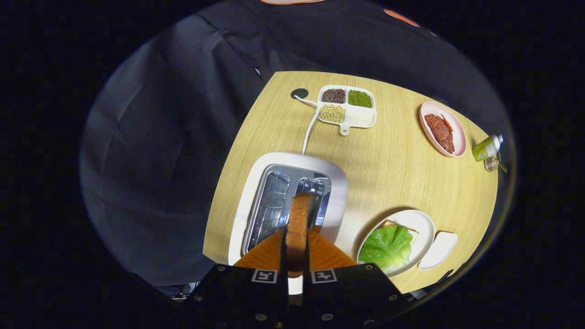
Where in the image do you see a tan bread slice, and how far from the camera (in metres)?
(413, 233), 0.227 metres

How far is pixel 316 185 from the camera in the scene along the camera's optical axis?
0.168 m

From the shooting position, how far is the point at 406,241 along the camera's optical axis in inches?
8.58

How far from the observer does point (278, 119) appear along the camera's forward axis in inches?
15.97

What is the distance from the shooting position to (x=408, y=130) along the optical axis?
30.6 cm

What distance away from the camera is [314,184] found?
170 millimetres

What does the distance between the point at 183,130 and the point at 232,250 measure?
632 mm

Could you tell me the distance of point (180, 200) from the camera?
53.8 centimetres

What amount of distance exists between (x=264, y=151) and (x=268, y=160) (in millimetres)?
203

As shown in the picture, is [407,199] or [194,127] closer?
[407,199]

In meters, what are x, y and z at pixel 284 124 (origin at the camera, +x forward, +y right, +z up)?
(0.397, -0.034, 0.148)

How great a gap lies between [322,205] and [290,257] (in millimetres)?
78

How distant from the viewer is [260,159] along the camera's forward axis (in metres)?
0.202

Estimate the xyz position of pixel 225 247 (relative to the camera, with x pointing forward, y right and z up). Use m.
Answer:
(0.348, -0.209, -0.260)

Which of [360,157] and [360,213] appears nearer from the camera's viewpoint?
[360,213]

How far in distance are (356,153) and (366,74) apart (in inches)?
17.85

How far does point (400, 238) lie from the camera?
22.5 cm
